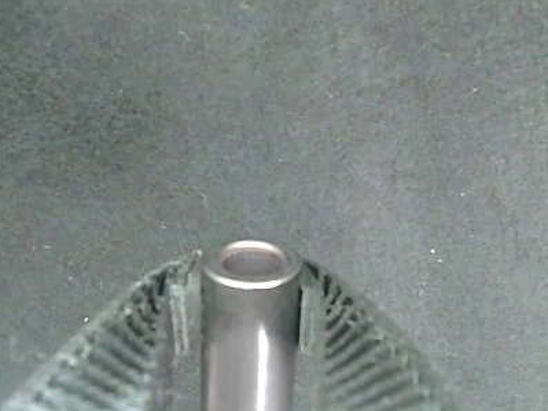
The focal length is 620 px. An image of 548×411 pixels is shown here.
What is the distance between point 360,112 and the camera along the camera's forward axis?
0.187 meters

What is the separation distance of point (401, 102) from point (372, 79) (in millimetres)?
11

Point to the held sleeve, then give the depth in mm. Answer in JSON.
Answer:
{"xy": [247, 364], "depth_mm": 122}

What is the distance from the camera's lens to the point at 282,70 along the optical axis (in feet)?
0.601

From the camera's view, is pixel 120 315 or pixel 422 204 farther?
pixel 422 204

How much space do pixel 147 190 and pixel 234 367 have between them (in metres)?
0.084

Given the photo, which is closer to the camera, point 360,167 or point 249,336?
point 249,336

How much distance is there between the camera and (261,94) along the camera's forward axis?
18.5cm

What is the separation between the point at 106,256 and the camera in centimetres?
19.8

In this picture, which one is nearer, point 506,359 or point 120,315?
point 120,315

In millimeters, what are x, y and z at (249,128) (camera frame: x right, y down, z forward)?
(-7, -23, 188)

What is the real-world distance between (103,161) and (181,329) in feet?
0.289

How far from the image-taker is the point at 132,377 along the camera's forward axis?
9.5 cm

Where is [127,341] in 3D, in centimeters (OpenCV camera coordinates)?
(-2.4, 2.2, 10.2)

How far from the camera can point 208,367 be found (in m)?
0.127

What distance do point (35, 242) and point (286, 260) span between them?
0.106 meters

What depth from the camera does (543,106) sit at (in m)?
0.187

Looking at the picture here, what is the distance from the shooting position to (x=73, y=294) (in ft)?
0.659
